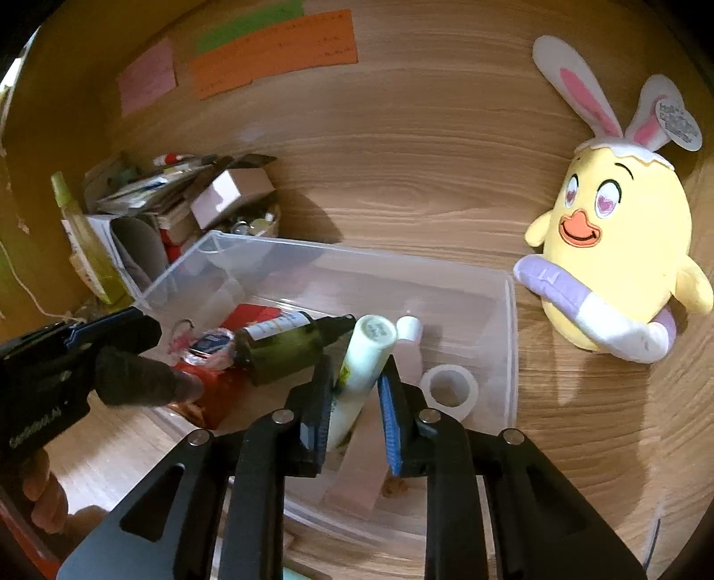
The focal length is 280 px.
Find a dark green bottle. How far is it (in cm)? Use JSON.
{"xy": [273, 349], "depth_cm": 16.9}
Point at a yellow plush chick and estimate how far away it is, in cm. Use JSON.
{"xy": [583, 271], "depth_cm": 13.8}
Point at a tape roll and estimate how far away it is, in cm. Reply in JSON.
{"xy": [452, 377], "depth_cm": 16.3}
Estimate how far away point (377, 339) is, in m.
0.093
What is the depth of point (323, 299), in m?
0.234
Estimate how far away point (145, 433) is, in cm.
16.4
